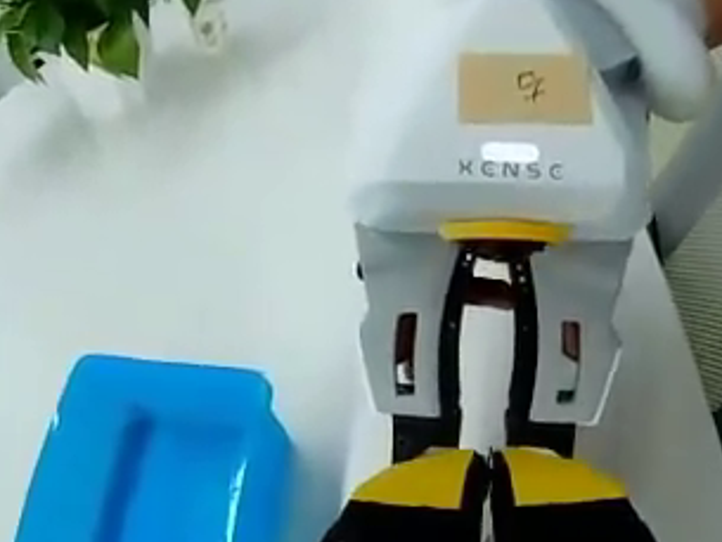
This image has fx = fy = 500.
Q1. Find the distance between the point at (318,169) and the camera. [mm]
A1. 425 mm.

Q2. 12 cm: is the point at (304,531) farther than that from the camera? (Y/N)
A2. Y.

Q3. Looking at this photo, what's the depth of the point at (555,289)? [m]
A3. 0.143 m.

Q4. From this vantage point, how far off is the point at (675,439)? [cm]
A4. 20.2 cm.

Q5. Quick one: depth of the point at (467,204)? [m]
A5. 0.087 m.

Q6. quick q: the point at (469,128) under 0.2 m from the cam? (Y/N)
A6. Y.

